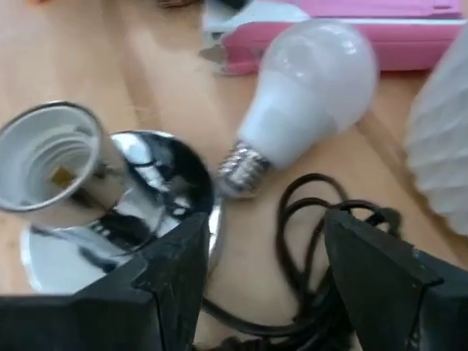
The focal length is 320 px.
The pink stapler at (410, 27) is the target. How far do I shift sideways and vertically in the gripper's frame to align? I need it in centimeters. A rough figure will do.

The gripper should go 8 centimeters to the right and 7 centimeters up.

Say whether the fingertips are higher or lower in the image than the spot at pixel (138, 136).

The fingertips are lower in the image.

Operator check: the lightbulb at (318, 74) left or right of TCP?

Right for the lightbulb at (318, 74).

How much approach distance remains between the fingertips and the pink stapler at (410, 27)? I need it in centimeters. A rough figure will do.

Approx. 9 centimeters.

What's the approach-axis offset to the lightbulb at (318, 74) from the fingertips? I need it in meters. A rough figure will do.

The lightbulb at (318, 74) is 0.05 meters ahead.

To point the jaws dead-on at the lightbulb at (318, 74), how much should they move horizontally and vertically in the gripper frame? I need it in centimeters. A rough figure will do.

In the gripper's frame, pointing the fingers straight at the lightbulb at (318, 74) calls for a shift of 3 centimeters to the right and 5 centimeters up.

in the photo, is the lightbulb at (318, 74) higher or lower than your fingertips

The lightbulb at (318, 74) is higher in the photo.

